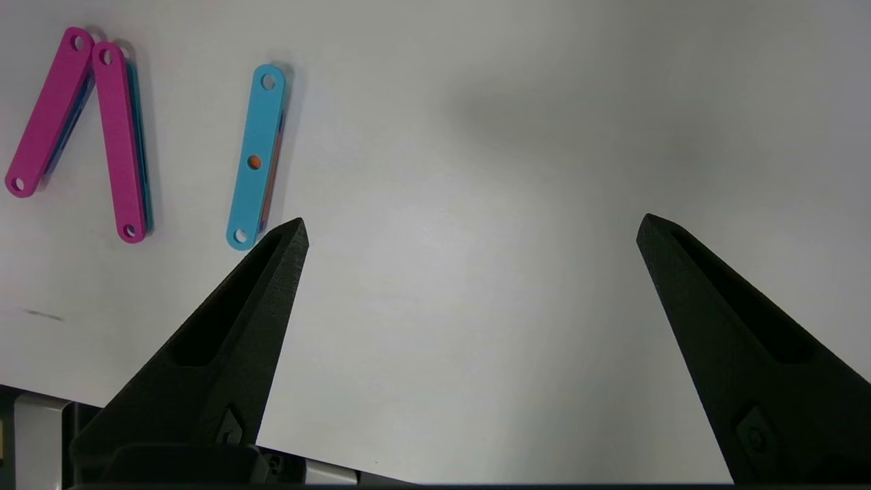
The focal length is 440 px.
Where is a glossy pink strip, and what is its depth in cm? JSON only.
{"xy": [71, 65], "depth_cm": 27.9}
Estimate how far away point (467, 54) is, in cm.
25.9
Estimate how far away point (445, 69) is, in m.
0.263
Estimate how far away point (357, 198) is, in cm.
28.9
